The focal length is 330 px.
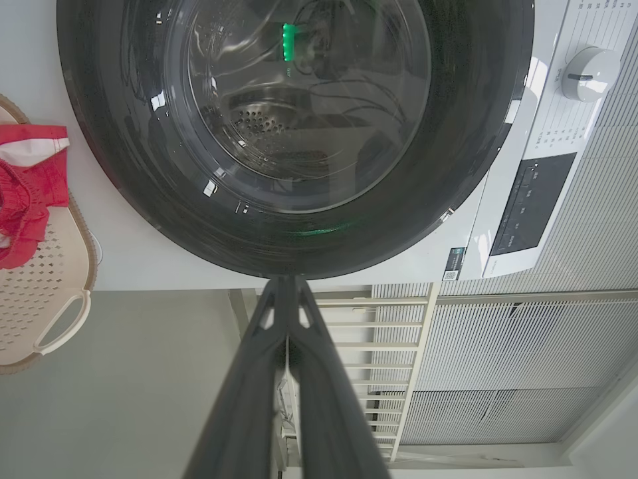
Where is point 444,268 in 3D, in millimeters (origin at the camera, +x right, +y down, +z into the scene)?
(210, 49, 560)

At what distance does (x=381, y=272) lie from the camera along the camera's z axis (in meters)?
0.566

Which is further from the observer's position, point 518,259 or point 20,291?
point 518,259

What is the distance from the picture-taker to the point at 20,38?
0.395 m

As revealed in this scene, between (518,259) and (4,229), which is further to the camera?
(518,259)

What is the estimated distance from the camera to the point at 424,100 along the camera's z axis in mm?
440

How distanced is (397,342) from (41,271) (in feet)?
6.485

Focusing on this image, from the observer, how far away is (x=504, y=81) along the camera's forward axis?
15.35 inches

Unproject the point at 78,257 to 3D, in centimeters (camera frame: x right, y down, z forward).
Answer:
(-39.3, 2.8, 48.8)

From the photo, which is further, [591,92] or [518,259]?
[518,259]

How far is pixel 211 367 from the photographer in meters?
1.482

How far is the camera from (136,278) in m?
0.576

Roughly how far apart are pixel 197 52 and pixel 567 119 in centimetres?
52.0

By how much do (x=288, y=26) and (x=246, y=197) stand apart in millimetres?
242

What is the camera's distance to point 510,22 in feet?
1.190

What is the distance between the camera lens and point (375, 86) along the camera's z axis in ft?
1.482

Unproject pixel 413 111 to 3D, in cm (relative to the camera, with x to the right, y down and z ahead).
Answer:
(12.4, -16.9, 44.9)

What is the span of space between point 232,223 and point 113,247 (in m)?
0.245

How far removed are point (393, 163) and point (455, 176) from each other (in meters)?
0.082

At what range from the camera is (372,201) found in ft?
1.586

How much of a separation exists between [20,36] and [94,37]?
0.139 metres
